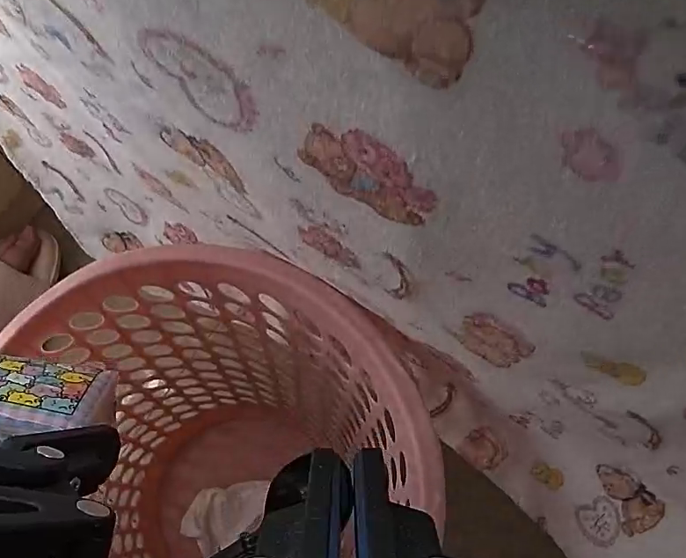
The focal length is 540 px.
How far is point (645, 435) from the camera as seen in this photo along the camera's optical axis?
0.150 metres

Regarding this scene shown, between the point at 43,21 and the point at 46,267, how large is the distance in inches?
15.62

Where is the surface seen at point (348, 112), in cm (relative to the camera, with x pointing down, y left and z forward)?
(-3.0, -0.1, 9.4)

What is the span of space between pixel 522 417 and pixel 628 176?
175 millimetres

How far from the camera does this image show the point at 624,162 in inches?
2.48

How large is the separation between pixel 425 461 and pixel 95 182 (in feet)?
0.791

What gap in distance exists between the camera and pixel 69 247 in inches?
19.45

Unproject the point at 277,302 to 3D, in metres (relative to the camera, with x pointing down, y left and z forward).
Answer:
(0.011, 0.032, 0.267)

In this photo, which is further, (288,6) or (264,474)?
(264,474)

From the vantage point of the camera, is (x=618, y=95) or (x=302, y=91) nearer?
(x=618, y=95)

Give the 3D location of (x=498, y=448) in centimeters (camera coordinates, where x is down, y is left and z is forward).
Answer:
(8.3, -7.7, 25.2)

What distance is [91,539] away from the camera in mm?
90

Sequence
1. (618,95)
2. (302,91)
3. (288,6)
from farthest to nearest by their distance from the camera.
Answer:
1. (302,91)
2. (288,6)
3. (618,95)

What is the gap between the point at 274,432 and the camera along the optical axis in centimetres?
42.5

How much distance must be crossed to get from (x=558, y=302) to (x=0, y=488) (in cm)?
12.3

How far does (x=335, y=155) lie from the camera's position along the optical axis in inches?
4.46

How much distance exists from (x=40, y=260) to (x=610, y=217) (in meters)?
0.514

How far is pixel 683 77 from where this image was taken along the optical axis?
0.151 feet

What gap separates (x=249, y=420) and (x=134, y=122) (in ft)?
1.015

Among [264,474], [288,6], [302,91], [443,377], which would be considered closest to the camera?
[288,6]

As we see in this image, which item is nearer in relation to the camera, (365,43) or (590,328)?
(365,43)

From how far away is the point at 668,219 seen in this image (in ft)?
0.217

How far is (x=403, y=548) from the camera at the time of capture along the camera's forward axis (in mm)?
83
